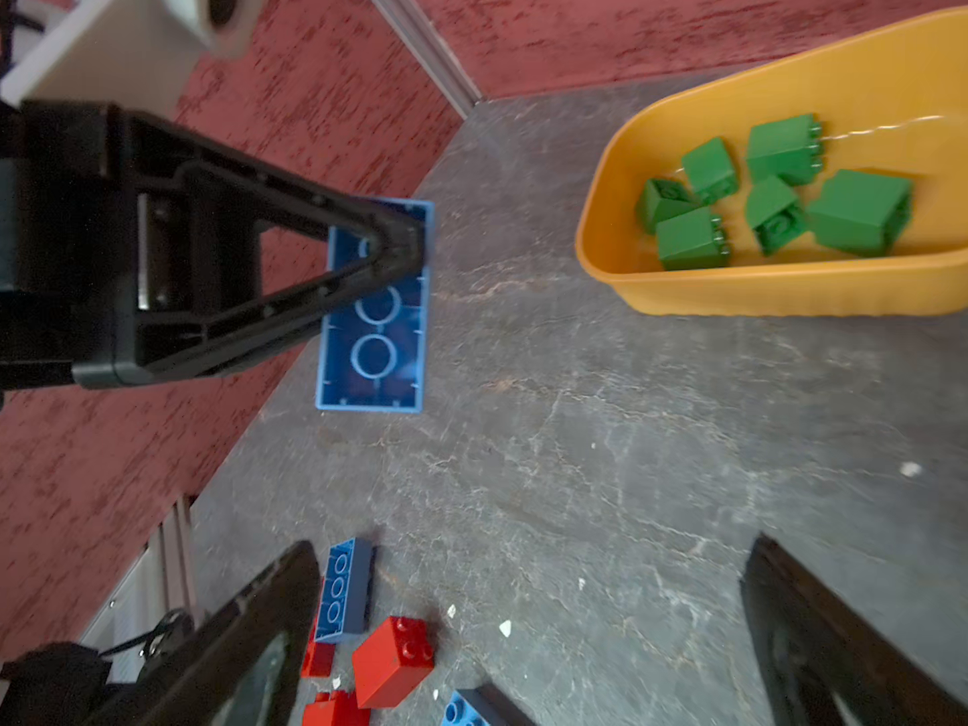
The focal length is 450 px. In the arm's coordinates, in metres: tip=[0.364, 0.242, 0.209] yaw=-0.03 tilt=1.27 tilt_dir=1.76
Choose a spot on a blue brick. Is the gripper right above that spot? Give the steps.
Blue brick: pixel (376, 346)
Spot straight below the gripper: (747, 666)
Gap right in the picture ≈ -0.045 m
Gap up in the picture ≈ 0.066 m
Picture right, in the arm's axes = (cos(yaw), sin(yaw)) = (cos(-0.03), sin(-0.03)) = (1.000, -0.030)
Picture up, in the arm's axes = (-sin(yaw), cos(yaw)) = (0.030, 1.000)
Move = gap right × picture right + gap up × picture up = -0.045 × (1.000, -0.030) + 0.066 × (0.030, 1.000) = (-0.043, 0.067) m
New position = tip + move = (0.364, 0.242) + (-0.043, 0.067) = (0.321, 0.309) m
Length of the move = √((-0.043)² + 0.067²) = 0.080 m
Lined up (within 0.02 m)? 0.080 ≥ 0.02, so no
